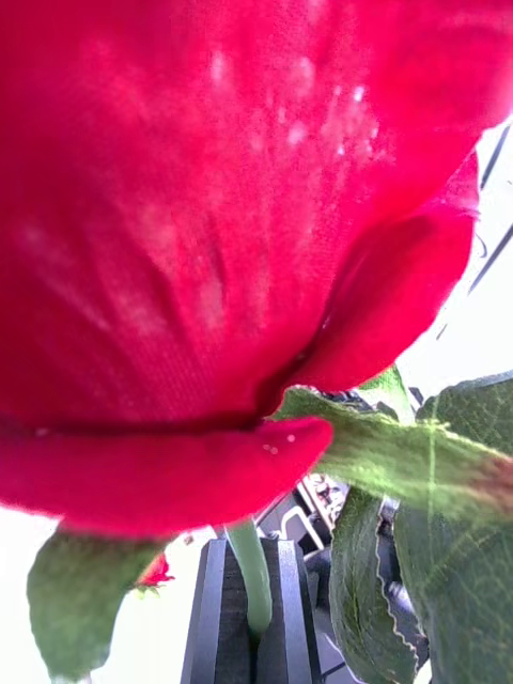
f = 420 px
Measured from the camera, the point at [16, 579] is 18.4 in away.
